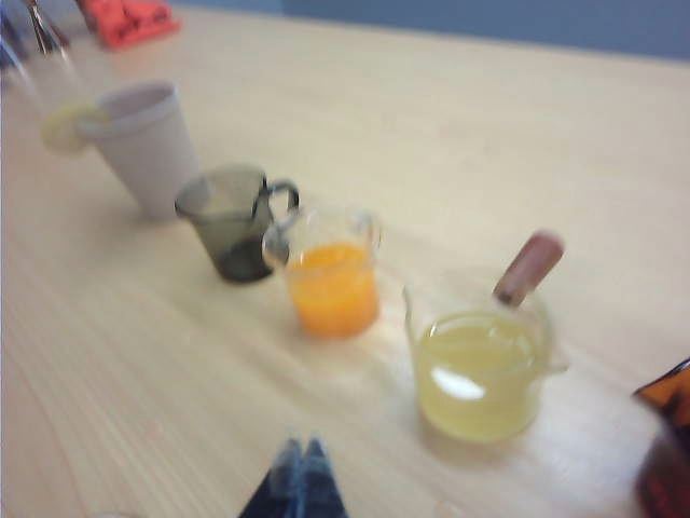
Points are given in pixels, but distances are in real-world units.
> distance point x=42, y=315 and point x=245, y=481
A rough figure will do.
~21 cm
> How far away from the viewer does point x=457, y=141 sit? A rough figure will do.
About 42 cm from the camera.
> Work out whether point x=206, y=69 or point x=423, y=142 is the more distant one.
Looks like point x=206, y=69.
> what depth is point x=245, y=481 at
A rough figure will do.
23 cm or so.
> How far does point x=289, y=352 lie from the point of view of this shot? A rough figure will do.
Depth: 28 cm.
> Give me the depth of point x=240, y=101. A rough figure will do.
The depth is 57 cm.
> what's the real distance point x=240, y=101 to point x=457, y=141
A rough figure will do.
Somewhere around 27 cm.
